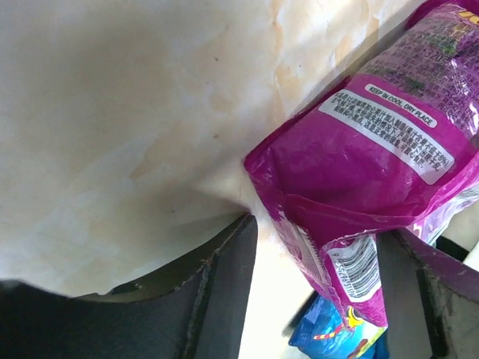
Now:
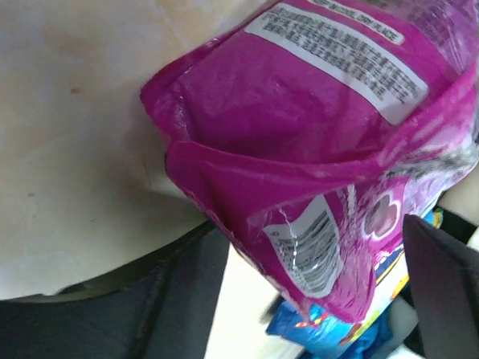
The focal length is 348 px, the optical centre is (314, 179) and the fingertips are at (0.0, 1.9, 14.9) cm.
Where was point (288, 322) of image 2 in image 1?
[310, 333]
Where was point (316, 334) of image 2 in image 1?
[330, 347]
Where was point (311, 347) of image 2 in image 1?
out of view
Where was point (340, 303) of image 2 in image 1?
[377, 307]
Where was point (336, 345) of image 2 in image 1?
out of view
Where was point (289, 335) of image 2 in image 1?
[307, 347]
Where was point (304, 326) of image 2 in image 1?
[321, 338]
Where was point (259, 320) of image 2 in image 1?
[282, 333]
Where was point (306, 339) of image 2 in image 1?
[321, 351]
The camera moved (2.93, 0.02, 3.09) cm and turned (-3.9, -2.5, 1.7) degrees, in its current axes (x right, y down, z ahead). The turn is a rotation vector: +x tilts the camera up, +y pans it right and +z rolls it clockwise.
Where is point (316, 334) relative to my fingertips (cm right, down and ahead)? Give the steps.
Same point in image 1: (330, 347)
Lens distortion: small
With the camera's turn undone = (330, 347) rotated by (3.9, 2.5, -1.7) degrees = (349, 318)
Parallax in x = 349 - 316 = 33 px
Pixels from centre = 349 - 314 = 35 px
Depth = (focal length * move right - pixels from centre * move ahead) / parallax = (348 * 2.93 - 35 * 3.09) / 33 = (1019.64 - 108.15) / 33 = 911.49 / 33 = 27.6 cm
Right of the camera = (x - centre x) * depth / focal length = (316 - 314) * 27.6 / 348 = 0.2 cm
Down from the camera = (y - centre y) * depth / focal length = (334 - 179) * 27.6 / 348 = 12.3 cm
From the fingertips = (right, down, depth) - fingertips = (0.2, 12.3, 27.6) - (0.0, 1.9, 14.9) = (0.2, 10.4, 12.7) cm
Would the fingertips close on that exact spot? no
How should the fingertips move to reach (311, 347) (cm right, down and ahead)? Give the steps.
Same point in image 1: out of view, so can't triangulate
Depth by eye: about 29.7 cm
Right of the camera: about -0.3 cm
Down from the camera: about 14.5 cm
From the fingertips = (right, down, depth) - fingertips = (-0.3, 14.5, 29.7) - (0.0, 1.9, 14.9) = (-0.3, 12.6, 14.8) cm
Would the fingertips close on that exact spot? no
